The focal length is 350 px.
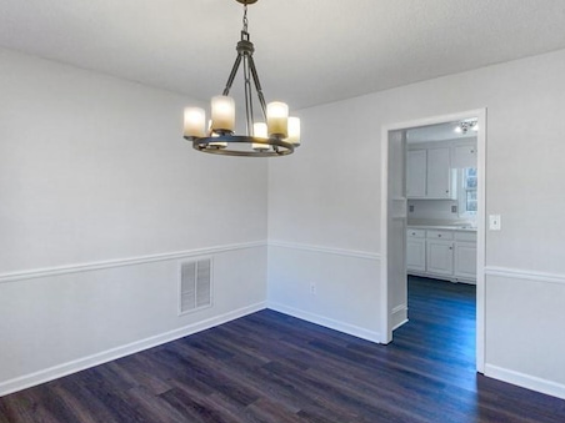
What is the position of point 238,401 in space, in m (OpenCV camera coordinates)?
(-0.31, 1.35, 2.70)

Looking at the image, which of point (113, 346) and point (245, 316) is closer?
point (113, 346)

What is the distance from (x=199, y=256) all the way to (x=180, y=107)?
1623mm

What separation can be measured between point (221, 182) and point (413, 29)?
8.69 feet

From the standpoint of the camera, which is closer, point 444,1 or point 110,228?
point 444,1

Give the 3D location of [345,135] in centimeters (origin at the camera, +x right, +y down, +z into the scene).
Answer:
(71, -87, 385)

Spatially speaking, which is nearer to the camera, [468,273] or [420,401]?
[420,401]

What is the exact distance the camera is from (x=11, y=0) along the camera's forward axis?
6.49 ft

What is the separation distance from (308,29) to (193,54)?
3.20ft

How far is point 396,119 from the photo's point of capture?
11.2 ft

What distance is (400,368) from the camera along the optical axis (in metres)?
3.12

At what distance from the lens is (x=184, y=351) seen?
11.6 feet

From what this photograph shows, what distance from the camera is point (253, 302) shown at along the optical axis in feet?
15.0

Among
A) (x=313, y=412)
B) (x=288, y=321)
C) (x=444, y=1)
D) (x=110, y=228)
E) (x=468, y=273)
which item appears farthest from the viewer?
(x=468, y=273)

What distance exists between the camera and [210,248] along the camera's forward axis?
407 centimetres

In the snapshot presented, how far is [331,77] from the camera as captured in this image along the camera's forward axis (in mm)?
3150

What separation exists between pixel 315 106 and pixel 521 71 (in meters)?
2.13

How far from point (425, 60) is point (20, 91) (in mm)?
3206

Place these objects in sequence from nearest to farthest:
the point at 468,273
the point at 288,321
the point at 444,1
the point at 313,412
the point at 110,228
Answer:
the point at 444,1 → the point at 313,412 → the point at 110,228 → the point at 288,321 → the point at 468,273

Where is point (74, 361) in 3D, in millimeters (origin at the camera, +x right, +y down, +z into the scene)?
(-1725, 1229, 3147)

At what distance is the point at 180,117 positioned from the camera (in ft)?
12.1

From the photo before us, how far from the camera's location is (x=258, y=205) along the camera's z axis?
15.0 feet

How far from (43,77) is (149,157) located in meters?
1.06
